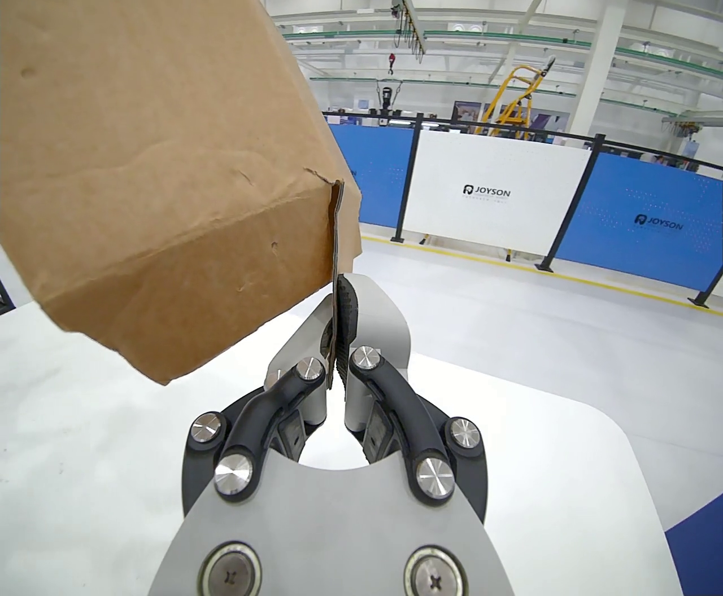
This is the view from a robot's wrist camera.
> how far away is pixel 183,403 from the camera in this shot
0.350 metres
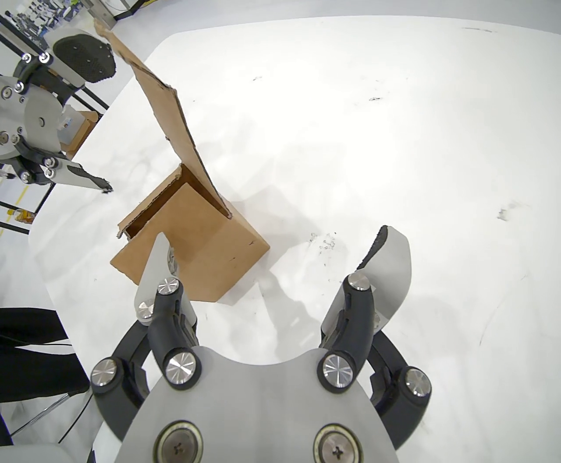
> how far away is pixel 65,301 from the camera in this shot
0.311 metres
